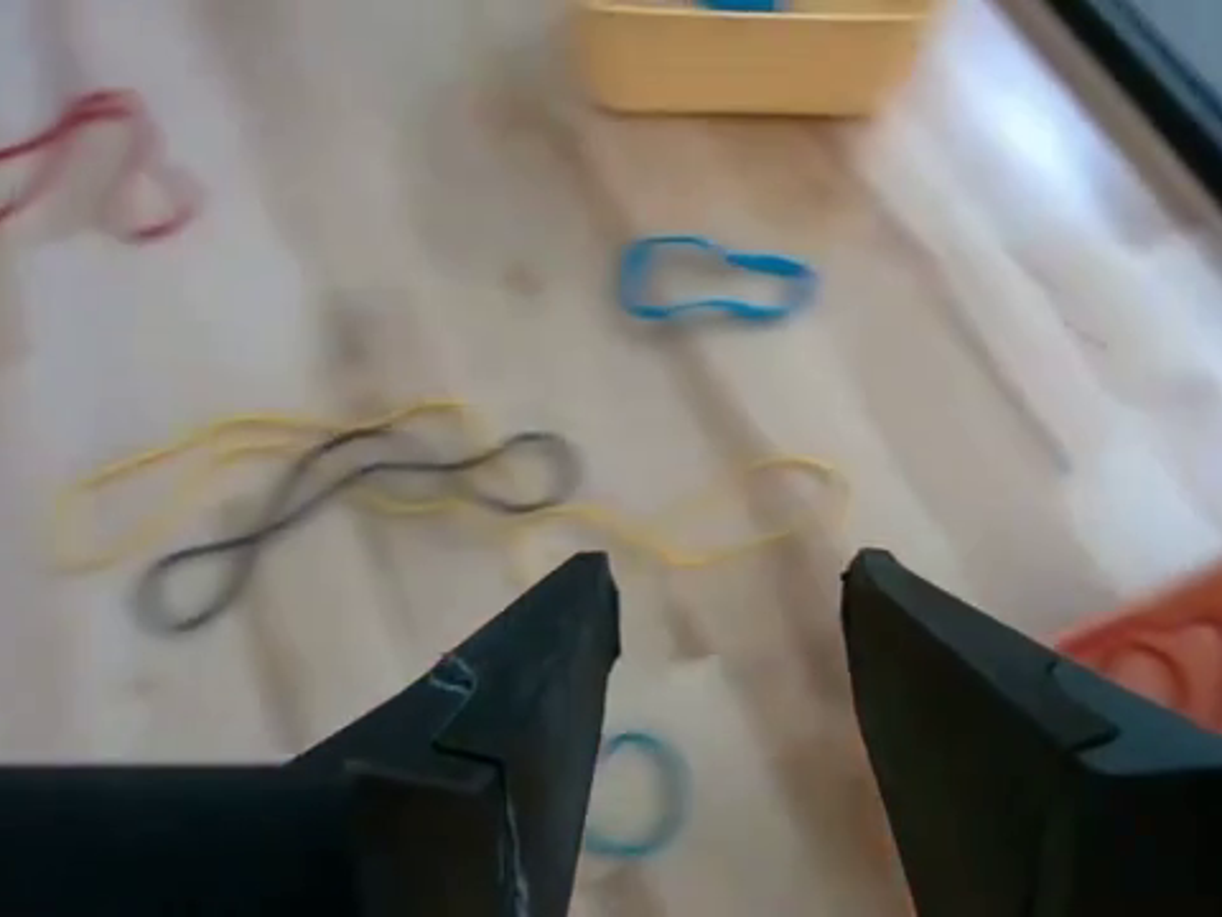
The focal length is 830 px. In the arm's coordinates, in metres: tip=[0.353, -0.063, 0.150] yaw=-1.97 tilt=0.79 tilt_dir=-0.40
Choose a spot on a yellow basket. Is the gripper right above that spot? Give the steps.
Yellow basket: at (815, 59)
Going straight down, the gripper lands at: (696, 729)
Gap right in the picture ≈ 0.047 m
Gap up in the picture ≈ 0.236 m
Picture right, in the arm's axes = (cos(yaw), sin(yaw)) = (cos(-1.97), sin(-1.97)) = (-0.389, -0.921)
Picture up, in the arm's axes = (-sin(yaw), cos(yaw)) = (0.921, -0.389)
Move = gap right * picture right + gap up * picture up = 0.047 * (-0.389, -0.921) + 0.236 * (0.921, -0.389) = (0.199, -0.135) m
Target = tip + move = (0.353, -0.063) + (0.199, -0.135) = (0.552, -0.198) m
Distance to move = sqrt(0.199^2 + (-0.135)^2) = 0.240 m
Lined up (within 0.02 m)? 0.240 >= 0.02, so no
